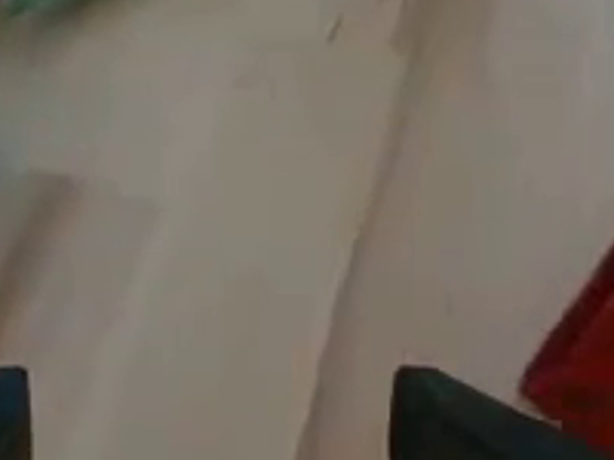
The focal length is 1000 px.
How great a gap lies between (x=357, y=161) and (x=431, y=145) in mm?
20

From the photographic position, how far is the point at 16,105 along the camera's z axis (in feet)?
0.898

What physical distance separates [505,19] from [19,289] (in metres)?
0.161

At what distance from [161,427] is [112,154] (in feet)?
0.269

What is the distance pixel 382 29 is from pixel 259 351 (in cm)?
11.3

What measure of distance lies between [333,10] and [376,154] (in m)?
0.057

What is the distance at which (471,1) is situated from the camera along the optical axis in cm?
30.7

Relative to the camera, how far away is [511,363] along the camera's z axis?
23.4cm

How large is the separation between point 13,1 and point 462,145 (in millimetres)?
140

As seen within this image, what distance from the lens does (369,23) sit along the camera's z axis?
0.300 m

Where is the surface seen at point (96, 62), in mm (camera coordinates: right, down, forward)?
(-62, -49, 285)

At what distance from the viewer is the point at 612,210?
10.32 inches

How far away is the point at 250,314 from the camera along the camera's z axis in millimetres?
238

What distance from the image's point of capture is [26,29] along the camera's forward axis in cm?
29.3

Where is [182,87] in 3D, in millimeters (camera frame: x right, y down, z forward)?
(-36, -41, 282)

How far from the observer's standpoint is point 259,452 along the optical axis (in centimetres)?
21.7

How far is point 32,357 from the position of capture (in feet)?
0.744

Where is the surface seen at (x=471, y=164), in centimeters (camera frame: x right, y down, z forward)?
(4.1, -1.7, 26.9)
